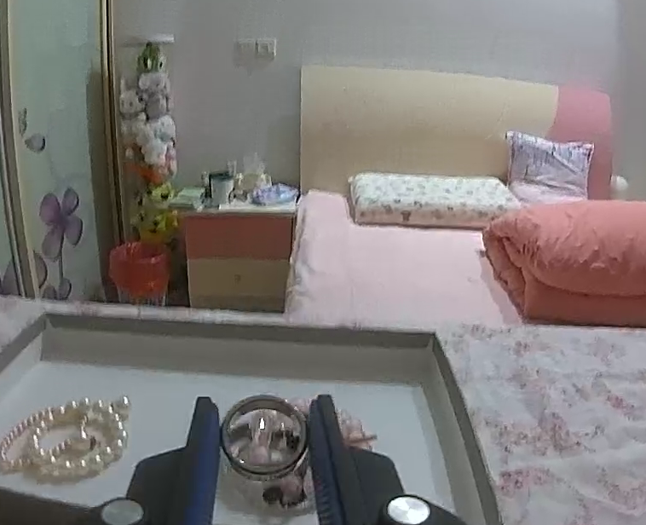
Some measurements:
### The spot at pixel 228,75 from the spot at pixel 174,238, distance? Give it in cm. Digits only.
77.3

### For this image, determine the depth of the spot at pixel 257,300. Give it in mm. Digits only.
2178

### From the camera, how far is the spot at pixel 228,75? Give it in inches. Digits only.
87.8

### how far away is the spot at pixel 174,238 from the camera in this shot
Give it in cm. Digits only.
221.6

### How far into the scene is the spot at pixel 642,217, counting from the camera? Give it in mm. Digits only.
1244

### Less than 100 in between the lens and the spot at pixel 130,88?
yes

